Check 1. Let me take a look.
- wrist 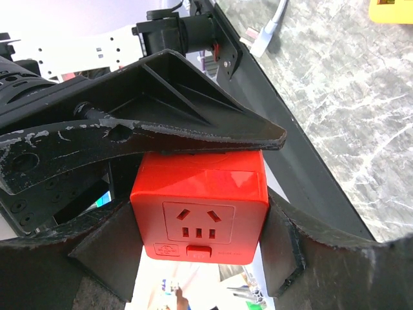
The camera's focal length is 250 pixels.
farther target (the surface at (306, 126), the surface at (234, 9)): surface at (234, 9)
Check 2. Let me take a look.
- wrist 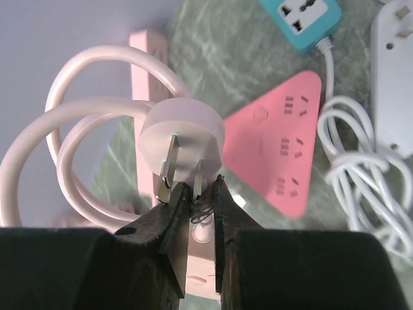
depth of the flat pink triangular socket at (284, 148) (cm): 26
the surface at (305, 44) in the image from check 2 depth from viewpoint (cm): 24
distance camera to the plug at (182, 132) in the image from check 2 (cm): 12
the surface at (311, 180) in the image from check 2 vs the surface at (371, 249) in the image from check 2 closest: surface at (371, 249) in the image from check 2
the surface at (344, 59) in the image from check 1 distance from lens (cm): 26
